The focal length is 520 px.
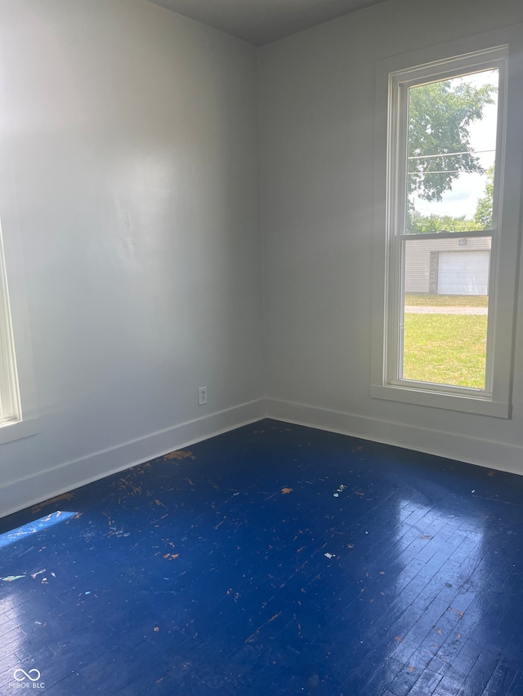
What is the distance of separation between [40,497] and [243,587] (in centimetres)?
129

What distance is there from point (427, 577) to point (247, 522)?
83 cm

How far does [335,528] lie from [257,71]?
3.14 metres

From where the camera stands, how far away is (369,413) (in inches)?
136

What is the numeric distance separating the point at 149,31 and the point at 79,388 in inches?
81.9

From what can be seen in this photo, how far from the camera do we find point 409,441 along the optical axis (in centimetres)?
327

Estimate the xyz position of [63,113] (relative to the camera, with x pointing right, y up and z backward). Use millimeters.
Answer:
(-1005, 1193, -2629)

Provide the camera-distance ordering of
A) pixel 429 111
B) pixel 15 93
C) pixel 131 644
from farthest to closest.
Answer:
pixel 429 111 > pixel 15 93 > pixel 131 644

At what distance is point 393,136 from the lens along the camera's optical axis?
314 cm

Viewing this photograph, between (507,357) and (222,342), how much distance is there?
1810 mm

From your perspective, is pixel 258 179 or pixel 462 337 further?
pixel 258 179

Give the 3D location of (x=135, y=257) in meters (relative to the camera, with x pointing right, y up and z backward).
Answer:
(-0.74, 0.53, -3.04)

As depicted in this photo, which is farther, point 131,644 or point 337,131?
point 337,131

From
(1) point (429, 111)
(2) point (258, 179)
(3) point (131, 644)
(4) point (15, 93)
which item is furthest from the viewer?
(2) point (258, 179)

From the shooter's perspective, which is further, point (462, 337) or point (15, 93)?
point (462, 337)

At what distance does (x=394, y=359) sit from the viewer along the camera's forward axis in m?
3.33

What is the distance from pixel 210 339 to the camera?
140 inches

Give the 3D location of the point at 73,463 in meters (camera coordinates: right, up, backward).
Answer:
(-1.02, -0.62, -2.80)

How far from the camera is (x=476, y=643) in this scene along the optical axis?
1.65 m

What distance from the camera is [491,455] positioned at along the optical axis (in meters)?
2.95

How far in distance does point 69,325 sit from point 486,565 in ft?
7.38

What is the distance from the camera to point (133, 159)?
298cm

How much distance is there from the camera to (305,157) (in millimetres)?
3555
